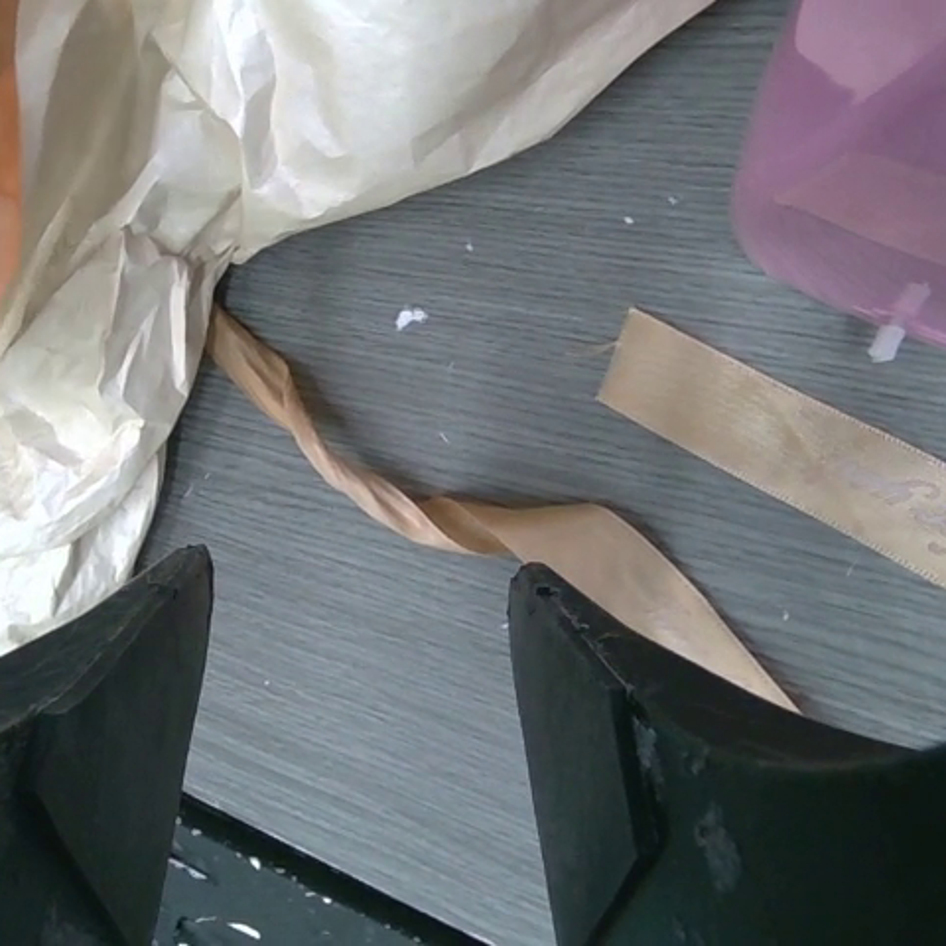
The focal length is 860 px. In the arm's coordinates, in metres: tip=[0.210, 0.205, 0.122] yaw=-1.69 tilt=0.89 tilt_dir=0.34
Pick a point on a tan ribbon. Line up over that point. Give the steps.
Tan ribbon: at (830, 464)
Where the gripper would land: (540, 502)
Error right in the picture ≈ 0.072 m
Error up in the picture ≈ 0.014 m
Picture right, in the arm's axes = (cos(yaw), sin(yaw)) = (cos(-1.69), sin(-1.69)) = (-0.119, -0.993)
Picture up, in the arm's axes = (-sin(yaw), cos(yaw)) = (0.993, -0.119)
Move = error right × picture right + error up × picture up = 0.072 × (-0.119, -0.993) + 0.014 × (0.993, -0.119) = (0.005, -0.073) m
New position = tip + move = (0.210, 0.205) + (0.005, -0.073) = (0.215, 0.132) m
Distance to move = √(0.005² + (-0.073)²) = 0.073 m
Lined up before the move (within 0.02 m)? 0.073 ≥ 0.02, so no
